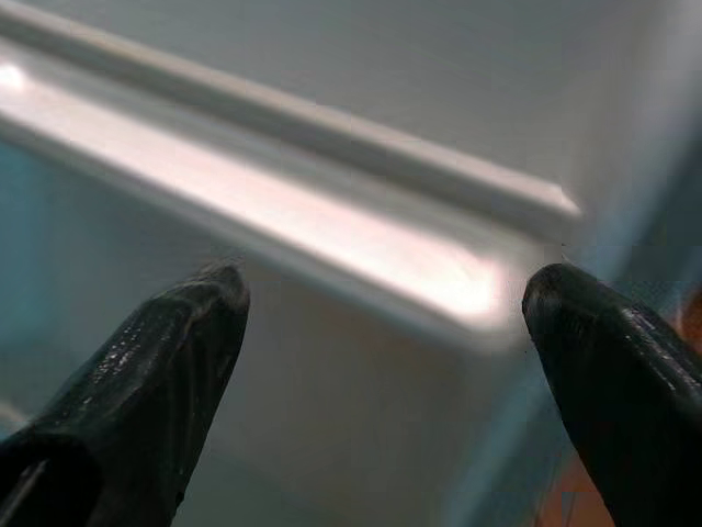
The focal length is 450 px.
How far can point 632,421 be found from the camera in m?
0.067

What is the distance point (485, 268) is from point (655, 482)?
77 millimetres

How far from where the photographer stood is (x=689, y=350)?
0.212ft

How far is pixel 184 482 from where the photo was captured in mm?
74

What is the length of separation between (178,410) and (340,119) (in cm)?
11.6

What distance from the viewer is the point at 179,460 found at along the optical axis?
7.0 cm

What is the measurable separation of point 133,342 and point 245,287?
37mm

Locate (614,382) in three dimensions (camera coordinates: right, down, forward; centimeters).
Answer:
(4.3, 2.0, 7.1)

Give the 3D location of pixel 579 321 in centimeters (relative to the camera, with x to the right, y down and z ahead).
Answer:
(4.2, 1.2, 8.0)

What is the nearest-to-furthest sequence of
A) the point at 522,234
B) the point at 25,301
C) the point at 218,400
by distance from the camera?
the point at 218,400 → the point at 522,234 → the point at 25,301

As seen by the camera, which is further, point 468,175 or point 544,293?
point 468,175

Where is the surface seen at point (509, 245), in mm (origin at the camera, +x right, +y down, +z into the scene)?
(47, -3, 130)

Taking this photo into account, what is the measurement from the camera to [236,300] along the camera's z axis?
3.70 inches

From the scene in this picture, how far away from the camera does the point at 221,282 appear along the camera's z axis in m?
0.090

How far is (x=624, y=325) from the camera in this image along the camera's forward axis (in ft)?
0.233

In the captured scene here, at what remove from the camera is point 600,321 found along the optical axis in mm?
75

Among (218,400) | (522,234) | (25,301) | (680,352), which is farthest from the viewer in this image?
(25,301)

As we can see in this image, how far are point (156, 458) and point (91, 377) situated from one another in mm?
15

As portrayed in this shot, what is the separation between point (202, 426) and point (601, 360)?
70 mm

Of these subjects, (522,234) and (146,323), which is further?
(522,234)

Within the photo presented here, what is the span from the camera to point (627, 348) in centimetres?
6.9

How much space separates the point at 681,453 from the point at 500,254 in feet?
0.253

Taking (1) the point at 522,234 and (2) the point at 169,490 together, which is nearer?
(2) the point at 169,490
